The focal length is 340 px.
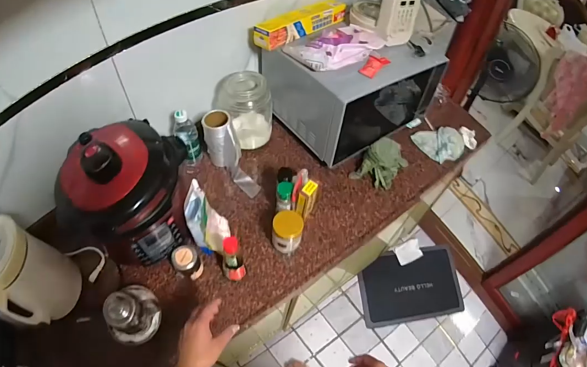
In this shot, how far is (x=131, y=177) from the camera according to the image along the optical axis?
577 millimetres

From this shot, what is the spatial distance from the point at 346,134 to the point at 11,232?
856 mm

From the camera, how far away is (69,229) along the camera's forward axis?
0.621 m

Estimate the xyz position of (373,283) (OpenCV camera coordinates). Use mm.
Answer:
(386, 457, 1521)

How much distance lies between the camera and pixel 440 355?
134.6 cm

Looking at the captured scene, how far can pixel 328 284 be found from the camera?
4.807ft

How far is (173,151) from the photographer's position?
67.1 cm

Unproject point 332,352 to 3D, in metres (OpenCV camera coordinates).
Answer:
(0.188, 0.729, 1.350)

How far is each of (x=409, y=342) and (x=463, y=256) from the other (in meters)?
0.563

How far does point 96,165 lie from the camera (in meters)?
0.557

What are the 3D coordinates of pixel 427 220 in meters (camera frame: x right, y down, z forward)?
(0.710, 0.173, 1.687)

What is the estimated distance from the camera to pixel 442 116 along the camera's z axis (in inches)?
45.72

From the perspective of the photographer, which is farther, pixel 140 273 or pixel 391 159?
pixel 391 159

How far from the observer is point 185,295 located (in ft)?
2.405

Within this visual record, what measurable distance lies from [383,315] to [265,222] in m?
0.929

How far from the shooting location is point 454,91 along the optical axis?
1154mm

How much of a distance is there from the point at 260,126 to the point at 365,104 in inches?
13.87

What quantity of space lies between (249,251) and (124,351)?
0.640 m

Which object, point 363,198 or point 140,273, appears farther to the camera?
point 363,198

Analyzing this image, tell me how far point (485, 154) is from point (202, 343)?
2150 millimetres
